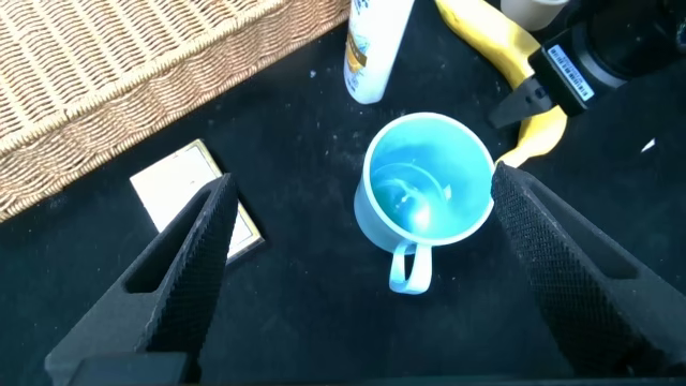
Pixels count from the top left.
Operator: Out of the point at (242,140) and the point at (488,361), which is closer in?
A) the point at (242,140)
B) the point at (488,361)
Robot: B) the point at (488,361)
Operator: Does the camera see the point at (676,115) at a greater distance than the teal plastic mug at (427,193)?
A) No
B) Yes
Robot: B) Yes
Operator: Checking: how far is the point at (456,324) from my camera right now?
A) 16cm
B) 43cm
C) 10cm
D) 26cm
Robot: D) 26cm
